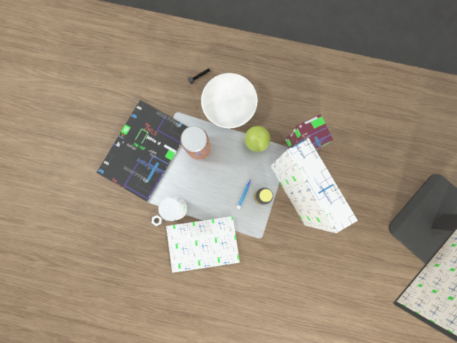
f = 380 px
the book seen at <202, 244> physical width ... 0.124 m
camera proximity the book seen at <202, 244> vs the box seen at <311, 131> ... the box
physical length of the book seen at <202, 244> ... 0.184 m
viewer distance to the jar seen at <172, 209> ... 0.957 m
